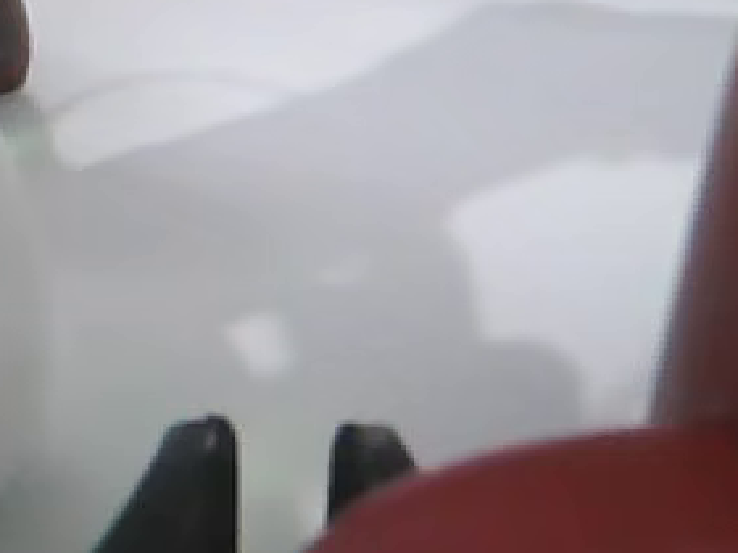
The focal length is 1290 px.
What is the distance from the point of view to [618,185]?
290 mm

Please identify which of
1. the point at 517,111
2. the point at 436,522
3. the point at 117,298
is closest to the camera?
the point at 436,522

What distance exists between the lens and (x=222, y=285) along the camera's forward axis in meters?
0.277

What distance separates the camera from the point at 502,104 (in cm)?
31.8

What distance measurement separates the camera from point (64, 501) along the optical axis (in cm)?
23.6

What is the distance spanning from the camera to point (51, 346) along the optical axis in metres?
0.250

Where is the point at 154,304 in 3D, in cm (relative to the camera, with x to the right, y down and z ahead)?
(-4.6, 0.6, 27.4)

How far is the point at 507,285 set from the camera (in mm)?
269

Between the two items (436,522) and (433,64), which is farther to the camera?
(433,64)

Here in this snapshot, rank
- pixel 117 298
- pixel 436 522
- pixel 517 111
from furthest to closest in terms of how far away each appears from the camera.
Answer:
pixel 517 111 > pixel 117 298 > pixel 436 522

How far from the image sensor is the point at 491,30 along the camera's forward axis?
1.126 feet

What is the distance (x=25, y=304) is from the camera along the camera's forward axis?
231 millimetres

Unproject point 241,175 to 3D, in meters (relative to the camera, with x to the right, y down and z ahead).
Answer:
(-0.030, -0.024, 0.306)

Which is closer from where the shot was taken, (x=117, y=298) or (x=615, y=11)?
(x=117, y=298)

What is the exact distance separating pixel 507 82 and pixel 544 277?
0.073 meters

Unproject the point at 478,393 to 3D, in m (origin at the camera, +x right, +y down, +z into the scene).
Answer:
(0.020, 0.022, 0.247)

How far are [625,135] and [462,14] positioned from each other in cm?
7.0

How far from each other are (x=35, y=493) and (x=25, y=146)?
11.6cm

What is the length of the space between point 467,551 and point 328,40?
28.7 centimetres

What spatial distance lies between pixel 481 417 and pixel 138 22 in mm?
180

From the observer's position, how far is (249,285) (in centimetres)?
27.6

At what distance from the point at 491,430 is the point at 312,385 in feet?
0.117
